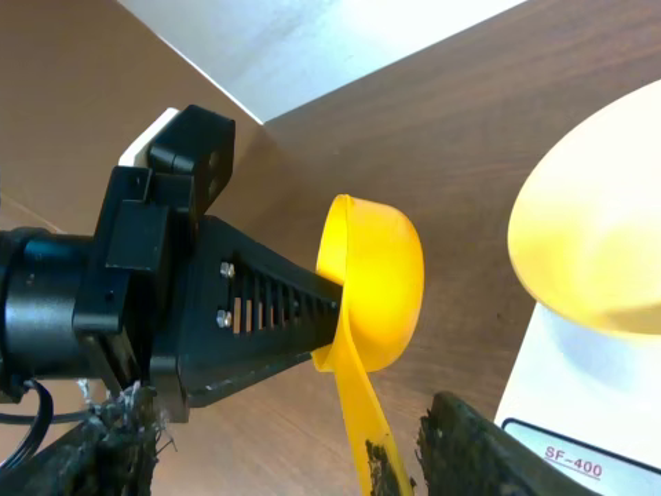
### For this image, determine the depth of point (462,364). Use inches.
11.3 in

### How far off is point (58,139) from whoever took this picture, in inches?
28.7 in

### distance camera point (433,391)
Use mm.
291 mm

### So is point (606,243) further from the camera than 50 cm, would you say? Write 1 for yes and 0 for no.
0

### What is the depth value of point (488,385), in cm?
26.8 cm

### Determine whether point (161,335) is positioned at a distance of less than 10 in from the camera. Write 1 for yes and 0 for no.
1

